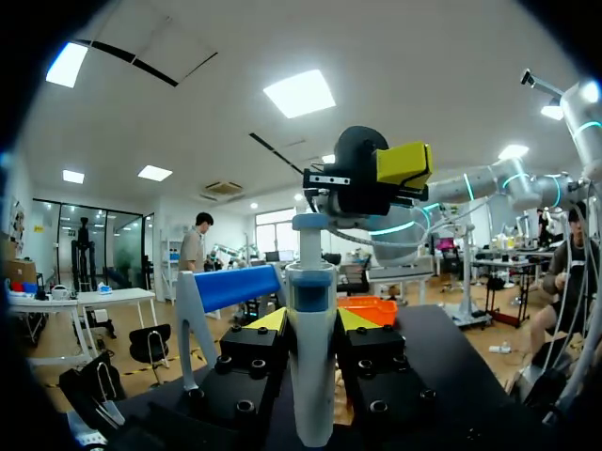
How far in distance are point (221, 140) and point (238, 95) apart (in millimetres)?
924

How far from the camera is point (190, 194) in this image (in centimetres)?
419.9

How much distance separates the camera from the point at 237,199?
15.931 feet

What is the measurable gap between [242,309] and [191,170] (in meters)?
2.624

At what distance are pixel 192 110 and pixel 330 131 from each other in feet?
5.954

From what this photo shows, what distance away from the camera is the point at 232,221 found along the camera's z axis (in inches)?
231.81

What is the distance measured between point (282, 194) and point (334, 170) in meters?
4.826

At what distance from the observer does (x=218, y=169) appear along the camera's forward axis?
321.2cm

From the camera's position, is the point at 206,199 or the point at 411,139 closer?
the point at 411,139

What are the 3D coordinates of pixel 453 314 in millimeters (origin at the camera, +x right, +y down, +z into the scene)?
(1820, 1008, 1917)

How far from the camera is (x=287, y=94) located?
5.326 ft

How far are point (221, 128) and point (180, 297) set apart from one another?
2527 millimetres

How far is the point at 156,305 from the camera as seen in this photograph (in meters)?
3.135

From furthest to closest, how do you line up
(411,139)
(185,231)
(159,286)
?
(185,231)
(159,286)
(411,139)

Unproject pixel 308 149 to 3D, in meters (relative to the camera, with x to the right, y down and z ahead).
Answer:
(-0.028, -1.354, 2.964)

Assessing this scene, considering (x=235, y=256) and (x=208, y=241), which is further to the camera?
(x=208, y=241)

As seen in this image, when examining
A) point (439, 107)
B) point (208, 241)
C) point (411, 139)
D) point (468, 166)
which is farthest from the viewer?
point (208, 241)

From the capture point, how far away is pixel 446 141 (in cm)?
249.2

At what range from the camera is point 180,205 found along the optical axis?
427.9 centimetres

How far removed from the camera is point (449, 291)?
329.8cm

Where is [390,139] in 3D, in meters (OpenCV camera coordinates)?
(1.244, -1.492, 2.676)

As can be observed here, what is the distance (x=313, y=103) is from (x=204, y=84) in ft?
3.844
